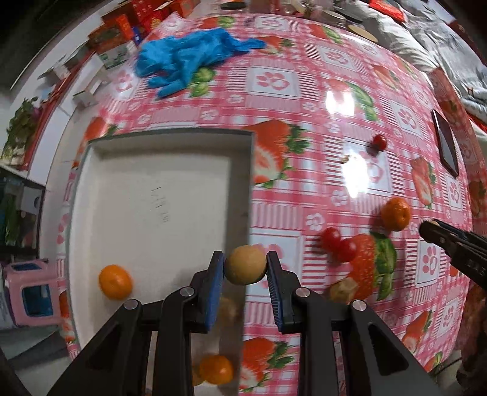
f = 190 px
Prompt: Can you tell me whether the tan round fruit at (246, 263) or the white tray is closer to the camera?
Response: The tan round fruit

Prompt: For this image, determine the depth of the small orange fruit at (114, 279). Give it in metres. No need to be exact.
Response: 0.14 m

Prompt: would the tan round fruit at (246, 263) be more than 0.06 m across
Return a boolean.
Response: False

